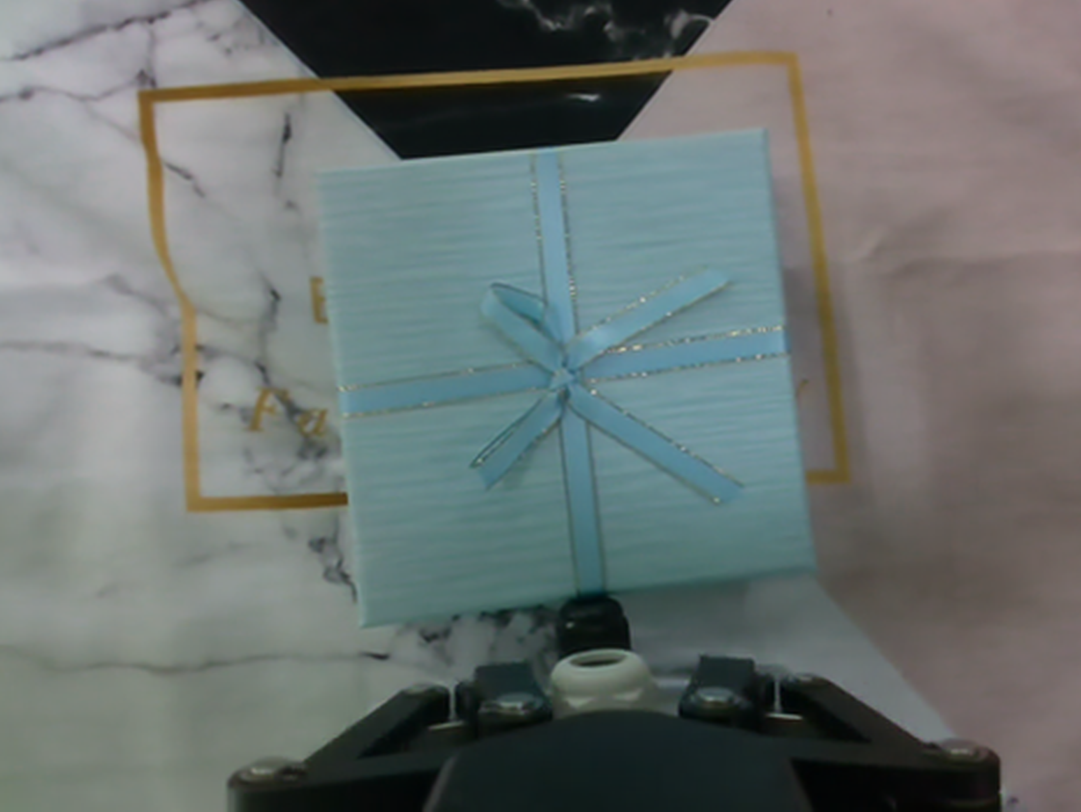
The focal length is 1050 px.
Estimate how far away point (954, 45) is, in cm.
43.0
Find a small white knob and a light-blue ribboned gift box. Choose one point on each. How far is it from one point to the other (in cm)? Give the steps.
Small white knob: pixel (604, 676), depth ~ 25.1 cm
Light-blue ribboned gift box: pixel (571, 451), depth ~ 34.6 cm
Difference across the image ~ 5.0 cm
Depth difference = 34.6 - 25.1 = 9.5 cm
Straight-line distance = sqrt(difference across the image**2 + depth difference**2) = sqrt(5.0**2 + 9.5**2) = 10.7 cm
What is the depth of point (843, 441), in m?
0.423
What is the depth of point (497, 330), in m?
0.347
